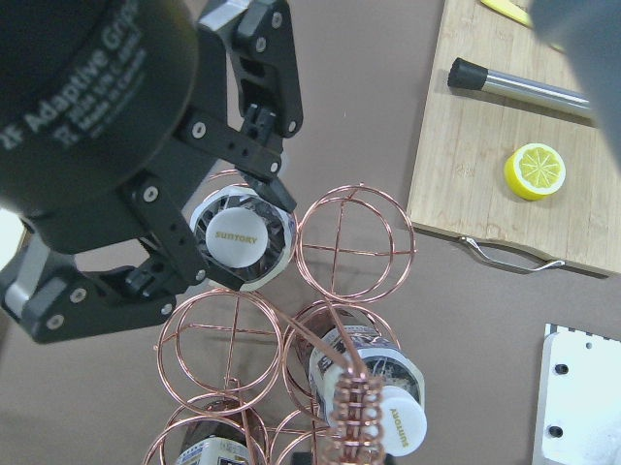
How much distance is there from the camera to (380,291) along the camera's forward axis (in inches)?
18.43

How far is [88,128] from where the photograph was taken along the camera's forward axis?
9.0 cm

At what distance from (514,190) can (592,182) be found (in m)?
0.096

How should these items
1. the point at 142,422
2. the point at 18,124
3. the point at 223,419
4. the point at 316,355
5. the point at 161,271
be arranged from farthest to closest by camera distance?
the point at 142,422 > the point at 223,419 > the point at 316,355 > the point at 161,271 > the point at 18,124

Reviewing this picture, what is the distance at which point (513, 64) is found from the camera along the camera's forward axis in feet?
1.754

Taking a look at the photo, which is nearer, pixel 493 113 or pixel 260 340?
pixel 260 340

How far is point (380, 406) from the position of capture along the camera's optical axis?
188 millimetres

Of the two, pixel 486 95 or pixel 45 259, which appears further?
pixel 486 95

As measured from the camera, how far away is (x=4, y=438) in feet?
1.330

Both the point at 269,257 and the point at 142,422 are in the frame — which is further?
the point at 142,422

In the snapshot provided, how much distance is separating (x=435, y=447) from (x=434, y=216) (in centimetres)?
22.9

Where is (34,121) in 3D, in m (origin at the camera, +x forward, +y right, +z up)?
(0.082, -0.050, 0.021)

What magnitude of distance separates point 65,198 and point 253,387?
36.5 centimetres

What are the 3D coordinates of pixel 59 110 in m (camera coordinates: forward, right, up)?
(0.083, -0.046, 0.023)

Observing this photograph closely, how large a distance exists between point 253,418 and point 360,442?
272mm

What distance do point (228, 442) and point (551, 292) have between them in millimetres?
368

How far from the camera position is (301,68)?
524mm

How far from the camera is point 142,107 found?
0.097 meters

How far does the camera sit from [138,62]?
0.299 feet

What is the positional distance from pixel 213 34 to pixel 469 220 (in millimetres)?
393

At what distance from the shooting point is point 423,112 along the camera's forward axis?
522 millimetres

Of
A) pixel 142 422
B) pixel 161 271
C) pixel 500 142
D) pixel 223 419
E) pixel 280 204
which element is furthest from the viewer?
pixel 500 142

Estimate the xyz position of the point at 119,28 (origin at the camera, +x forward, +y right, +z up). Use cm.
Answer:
(8.5, -3.6, 3.9)
